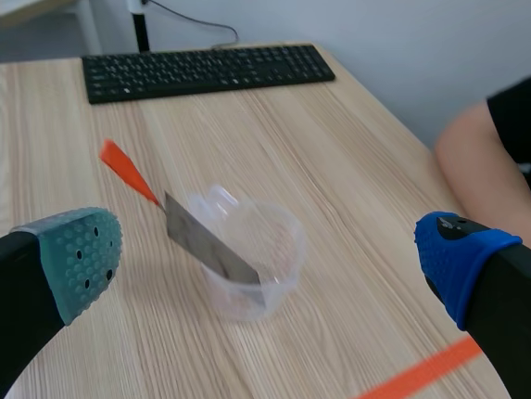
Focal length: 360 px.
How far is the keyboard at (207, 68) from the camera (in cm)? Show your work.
Physical size ≈ 41.2 cm
Edge pixels: (84, 80), (322, 58)
Size in the image = √((322 − 84)² + (80 − 58)²) = 239 px
Depth = focal length × physical size ÷ size in the image = 360 × 41.2 ÷ 239 = 62.1 cm
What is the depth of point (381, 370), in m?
0.335
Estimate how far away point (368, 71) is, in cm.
78.4
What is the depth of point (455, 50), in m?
0.707
